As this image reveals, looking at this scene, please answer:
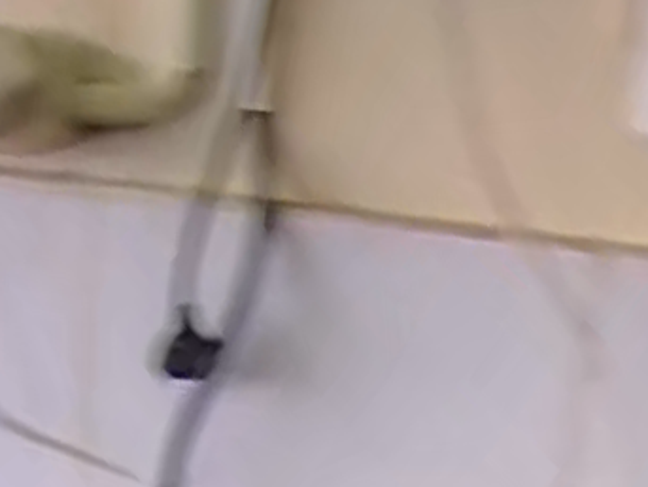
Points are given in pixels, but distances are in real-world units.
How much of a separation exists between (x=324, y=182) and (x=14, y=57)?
0.156 meters

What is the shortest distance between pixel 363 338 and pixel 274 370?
0.046m

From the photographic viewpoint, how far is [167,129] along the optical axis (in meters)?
0.641

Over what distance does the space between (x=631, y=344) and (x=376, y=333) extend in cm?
12.7

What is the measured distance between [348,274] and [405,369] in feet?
0.201

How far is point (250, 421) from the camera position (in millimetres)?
608

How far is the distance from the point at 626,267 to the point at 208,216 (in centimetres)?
20.3

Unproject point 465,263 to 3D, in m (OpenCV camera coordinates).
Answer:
(0.068, 0.010, 0.601)

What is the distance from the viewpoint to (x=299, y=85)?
0.588 metres

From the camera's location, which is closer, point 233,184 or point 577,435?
point 233,184

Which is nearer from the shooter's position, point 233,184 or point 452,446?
point 233,184

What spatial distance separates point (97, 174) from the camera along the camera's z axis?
0.623m

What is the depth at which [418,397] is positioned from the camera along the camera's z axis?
0.624 metres

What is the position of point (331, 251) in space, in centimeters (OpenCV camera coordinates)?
(0.4, 0.4, 58.5)

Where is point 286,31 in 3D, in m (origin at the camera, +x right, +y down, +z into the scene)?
(-0.017, -0.097, 0.574)

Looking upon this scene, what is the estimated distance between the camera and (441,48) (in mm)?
594

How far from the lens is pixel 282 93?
58.7 cm

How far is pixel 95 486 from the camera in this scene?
61.3cm

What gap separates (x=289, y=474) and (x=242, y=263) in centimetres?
11.7

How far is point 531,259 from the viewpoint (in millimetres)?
604
